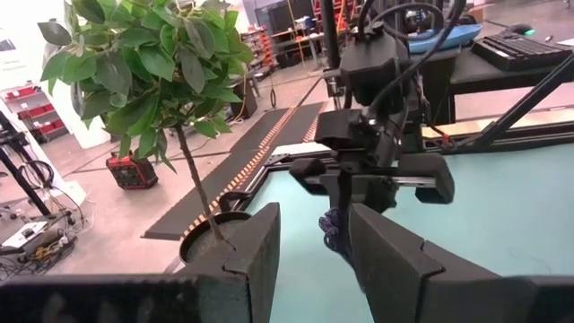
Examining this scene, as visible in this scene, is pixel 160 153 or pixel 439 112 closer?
pixel 160 153

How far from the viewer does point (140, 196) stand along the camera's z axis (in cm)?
325.7

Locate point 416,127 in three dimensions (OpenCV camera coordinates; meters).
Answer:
(0.268, -0.077, 0.611)

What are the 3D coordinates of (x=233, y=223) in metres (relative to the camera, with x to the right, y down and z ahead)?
(-0.093, 0.099, 0.483)

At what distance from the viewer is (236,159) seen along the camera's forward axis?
126.63 inches

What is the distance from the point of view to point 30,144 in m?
2.989

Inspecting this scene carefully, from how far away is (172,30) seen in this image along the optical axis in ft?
0.855

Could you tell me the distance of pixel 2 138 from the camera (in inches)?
107.41

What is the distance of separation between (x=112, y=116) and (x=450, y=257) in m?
0.289

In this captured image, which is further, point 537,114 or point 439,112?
point 439,112

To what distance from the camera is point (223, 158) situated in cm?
332.5

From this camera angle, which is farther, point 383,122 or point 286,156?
point 286,156

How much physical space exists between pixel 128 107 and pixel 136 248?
8.187ft

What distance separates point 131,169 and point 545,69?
3525mm

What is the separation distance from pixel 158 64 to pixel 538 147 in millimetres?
705

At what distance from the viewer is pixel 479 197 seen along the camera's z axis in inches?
20.07

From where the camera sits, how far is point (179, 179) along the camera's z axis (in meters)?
3.390

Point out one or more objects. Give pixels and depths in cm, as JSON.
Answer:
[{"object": "mat", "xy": [305, 256], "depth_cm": 49.9}]
